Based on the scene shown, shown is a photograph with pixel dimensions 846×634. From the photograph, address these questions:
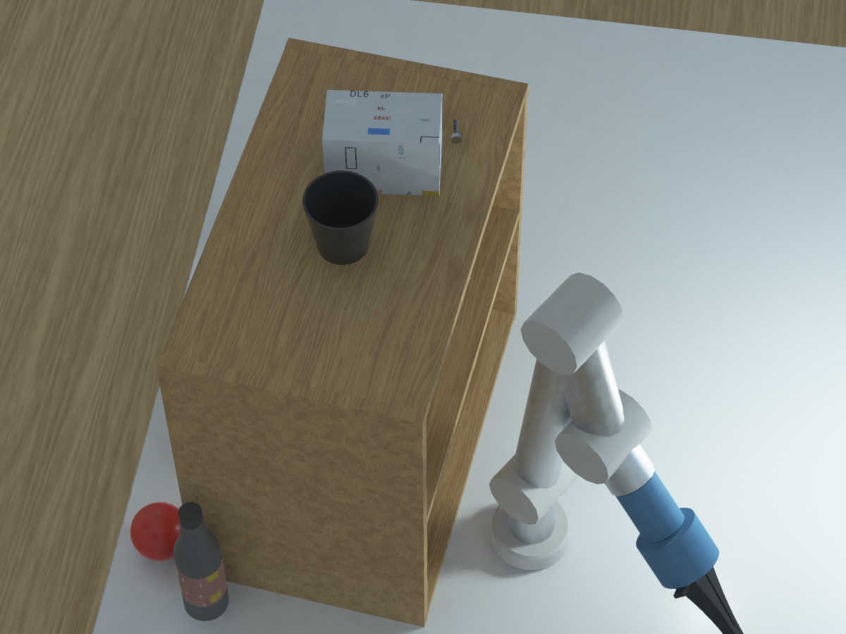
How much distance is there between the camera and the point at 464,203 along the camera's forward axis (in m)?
2.62

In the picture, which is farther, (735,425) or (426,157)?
(735,425)

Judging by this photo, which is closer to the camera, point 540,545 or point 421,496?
point 421,496

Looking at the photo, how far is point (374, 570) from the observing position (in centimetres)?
275.1

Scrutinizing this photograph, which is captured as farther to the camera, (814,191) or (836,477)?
(814,191)

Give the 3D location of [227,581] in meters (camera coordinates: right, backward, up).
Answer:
(-0.261, -2.882, -0.353)

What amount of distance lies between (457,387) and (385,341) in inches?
10.66

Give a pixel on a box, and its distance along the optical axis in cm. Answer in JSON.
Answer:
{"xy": [385, 139], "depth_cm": 255.3}

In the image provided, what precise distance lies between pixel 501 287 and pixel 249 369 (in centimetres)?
67.3

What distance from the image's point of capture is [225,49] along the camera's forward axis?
4.57 metres

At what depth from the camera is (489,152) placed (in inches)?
105.14

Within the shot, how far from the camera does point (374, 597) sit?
2.81 meters

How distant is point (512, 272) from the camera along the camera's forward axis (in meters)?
3.04

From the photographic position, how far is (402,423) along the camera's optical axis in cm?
244.9

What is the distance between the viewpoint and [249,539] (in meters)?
2.77

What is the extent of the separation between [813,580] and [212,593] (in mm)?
797

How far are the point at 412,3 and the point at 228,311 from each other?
3.630 ft

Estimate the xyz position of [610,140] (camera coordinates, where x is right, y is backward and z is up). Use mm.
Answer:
(288, -3325, 271)

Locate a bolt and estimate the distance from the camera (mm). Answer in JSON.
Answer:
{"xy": [456, 135], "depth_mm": 2668}
